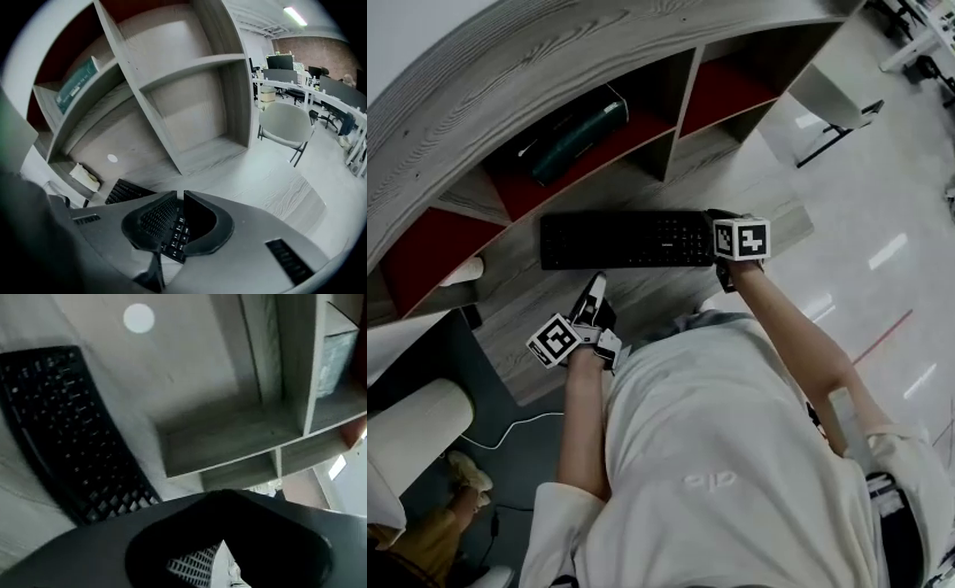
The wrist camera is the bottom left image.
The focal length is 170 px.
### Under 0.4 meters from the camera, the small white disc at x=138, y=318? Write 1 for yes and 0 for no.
1

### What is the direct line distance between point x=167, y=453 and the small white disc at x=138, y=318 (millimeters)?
The real-world distance between point x=167, y=453 and the small white disc at x=138, y=318 is approximately 328 millimeters.

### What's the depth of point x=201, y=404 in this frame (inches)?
The range from the camera to point x=201, y=404 is 16 inches.

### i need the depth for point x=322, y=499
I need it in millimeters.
Looking through the camera, point x=322, y=499 is about 3487 millimeters away.

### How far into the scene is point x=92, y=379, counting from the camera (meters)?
The camera sees point x=92, y=379 at a depth of 0.27 meters.

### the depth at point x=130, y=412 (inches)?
Measured from the camera, point x=130, y=412 is 15 inches away.

